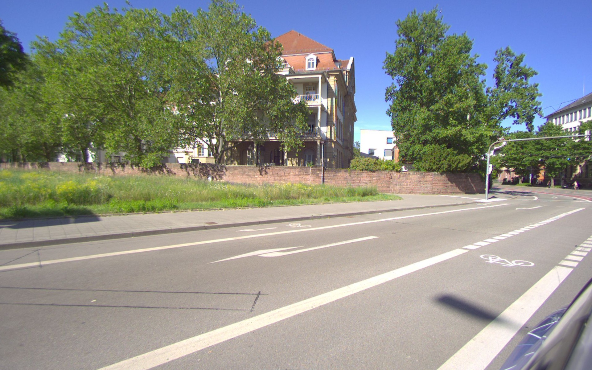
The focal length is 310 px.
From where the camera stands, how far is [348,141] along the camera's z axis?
53.0 metres

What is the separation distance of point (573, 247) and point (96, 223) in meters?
12.4

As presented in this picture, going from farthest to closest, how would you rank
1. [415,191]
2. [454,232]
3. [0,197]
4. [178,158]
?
[178,158] > [415,191] > [0,197] > [454,232]

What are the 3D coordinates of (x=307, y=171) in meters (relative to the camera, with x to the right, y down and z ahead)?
(1.57, -0.90, 30.15)

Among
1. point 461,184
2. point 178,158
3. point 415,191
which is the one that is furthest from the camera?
point 178,158

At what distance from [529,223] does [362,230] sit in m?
7.21

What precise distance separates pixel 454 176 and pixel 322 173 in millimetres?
14907

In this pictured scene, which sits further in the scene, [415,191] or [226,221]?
[415,191]

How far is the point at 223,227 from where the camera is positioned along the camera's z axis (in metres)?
9.69

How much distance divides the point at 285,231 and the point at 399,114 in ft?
118

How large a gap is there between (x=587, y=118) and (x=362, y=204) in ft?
229

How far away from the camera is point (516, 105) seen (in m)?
30.7

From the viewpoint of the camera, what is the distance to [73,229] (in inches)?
315

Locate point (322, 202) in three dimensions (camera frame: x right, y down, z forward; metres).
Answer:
(1.68, 1.08, 16.71)

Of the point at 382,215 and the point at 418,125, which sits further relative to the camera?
the point at 418,125

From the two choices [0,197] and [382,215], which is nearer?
[0,197]

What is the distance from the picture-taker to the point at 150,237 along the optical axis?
25.8 feet

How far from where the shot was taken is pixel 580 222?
12007 millimetres

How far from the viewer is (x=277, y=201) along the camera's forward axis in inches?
614

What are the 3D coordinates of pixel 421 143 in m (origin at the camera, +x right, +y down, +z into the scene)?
(14.23, -4.04, 33.76)

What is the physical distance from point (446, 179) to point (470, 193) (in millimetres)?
3686

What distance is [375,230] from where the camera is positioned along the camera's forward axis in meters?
9.50

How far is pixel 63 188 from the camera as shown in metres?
10.7
